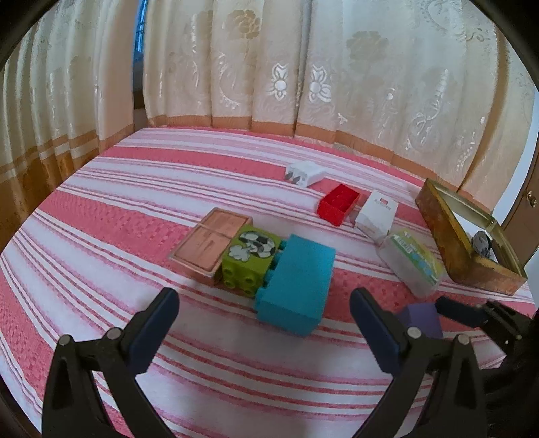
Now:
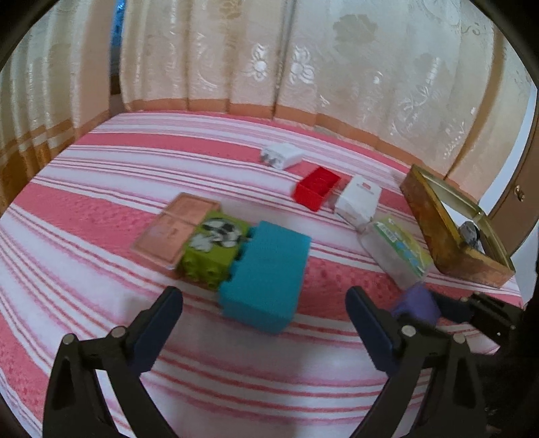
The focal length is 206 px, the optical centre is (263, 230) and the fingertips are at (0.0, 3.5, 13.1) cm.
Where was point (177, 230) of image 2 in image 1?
[213, 242]
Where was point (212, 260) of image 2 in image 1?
[249, 269]
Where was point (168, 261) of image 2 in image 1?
[206, 269]
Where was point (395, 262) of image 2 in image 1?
[411, 272]
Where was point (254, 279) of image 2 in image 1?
[287, 286]
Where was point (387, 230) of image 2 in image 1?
[403, 243]
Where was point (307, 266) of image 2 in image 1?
[332, 275]
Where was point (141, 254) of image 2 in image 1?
[180, 262]
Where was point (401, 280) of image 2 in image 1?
[416, 289]
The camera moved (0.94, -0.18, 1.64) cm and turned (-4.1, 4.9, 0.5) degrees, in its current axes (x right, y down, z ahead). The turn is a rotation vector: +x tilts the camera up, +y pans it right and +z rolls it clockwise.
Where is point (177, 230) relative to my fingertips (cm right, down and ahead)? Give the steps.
Match in image 1: (213, 242)
Lens distortion: too large to triangulate
Depth ≈ 13.9 cm
Right of the camera ≈ -6.2 cm
Down from the camera ≈ 0.0 cm
Offset = (right, down, depth) - fingertips = (-6.2, 0.0, 13.9) - (0.0, 3.5, 13.1) = (-6.2, -3.5, 0.8) cm
Is that point where the fingertips would close? no
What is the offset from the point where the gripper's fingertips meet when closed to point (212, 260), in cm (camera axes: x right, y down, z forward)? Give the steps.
Match in image 1: (249, 269)
Lens distortion: small
With the camera's turn undone = (249, 269) rotated by (4.1, -4.9, -0.5) degrees = (232, 254)
Shift in x = 232 - 212 = 20 px
Pixels from centre = 232 - 263 = -31 px
Depth = (focal length · move right - pixels from centre · move ahead) / shift = (206 · 0.94 - (-31) · 1.64) / 20 = (193.64 - (-50.84)) / 20 = 244.48 / 20 = 12.2 cm
Right of the camera = (x - centre x) · depth / focal length = (212 - 263) · 12.2 / 206 = -3.0 cm
Down from the camera = (y - centre y) · depth / focal length = (260 - 230) · 12.2 / 206 = 1.8 cm
Offset = (right, down, depth) - fingertips = (-3.0, 1.8, 12.2) - (0.0, 3.5, 13.1) = (-3.0, -1.7, -0.9) cm
Is that point where the fingertips would close? maybe
